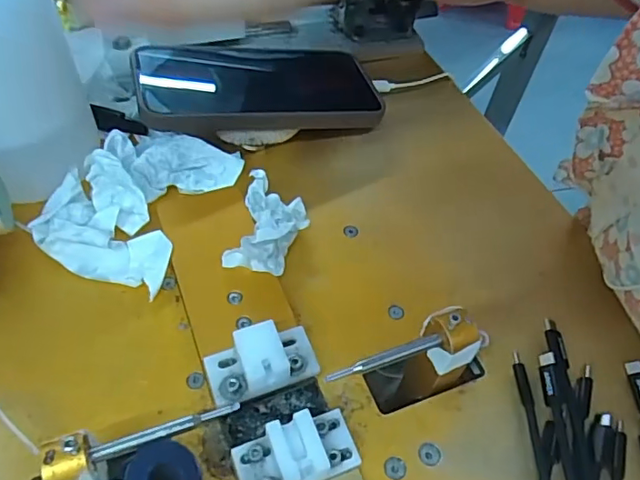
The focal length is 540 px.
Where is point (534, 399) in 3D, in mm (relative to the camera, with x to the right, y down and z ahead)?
(105, 78, 266)

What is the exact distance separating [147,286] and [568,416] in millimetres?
219

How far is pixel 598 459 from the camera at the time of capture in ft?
0.799

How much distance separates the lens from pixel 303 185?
0.342 meters

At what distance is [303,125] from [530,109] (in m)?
1.058

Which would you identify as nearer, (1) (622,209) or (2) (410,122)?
(1) (622,209)

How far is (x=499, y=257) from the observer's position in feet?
1.061

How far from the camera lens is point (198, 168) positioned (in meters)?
0.332

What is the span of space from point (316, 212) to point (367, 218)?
0.105ft

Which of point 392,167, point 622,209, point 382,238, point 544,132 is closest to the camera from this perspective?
point 622,209

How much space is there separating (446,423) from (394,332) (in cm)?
5.2

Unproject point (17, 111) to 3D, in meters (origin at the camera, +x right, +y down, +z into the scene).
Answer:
(-0.152, -0.065, 0.273)

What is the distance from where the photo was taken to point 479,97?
984 mm

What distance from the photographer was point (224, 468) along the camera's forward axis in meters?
0.239

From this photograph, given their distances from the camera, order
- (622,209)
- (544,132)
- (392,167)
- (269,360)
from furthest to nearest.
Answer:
1. (544,132)
2. (392,167)
3. (622,209)
4. (269,360)

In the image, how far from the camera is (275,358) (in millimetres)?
242

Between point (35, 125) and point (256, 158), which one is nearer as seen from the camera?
point (35, 125)

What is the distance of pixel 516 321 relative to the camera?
11.61 inches

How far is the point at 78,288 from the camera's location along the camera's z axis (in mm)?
292

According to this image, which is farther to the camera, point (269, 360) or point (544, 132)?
point (544, 132)

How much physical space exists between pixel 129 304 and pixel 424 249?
171 millimetres

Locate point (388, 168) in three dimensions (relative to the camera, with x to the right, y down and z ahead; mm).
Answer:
(47, -48, 367)

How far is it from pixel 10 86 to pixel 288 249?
16.2cm
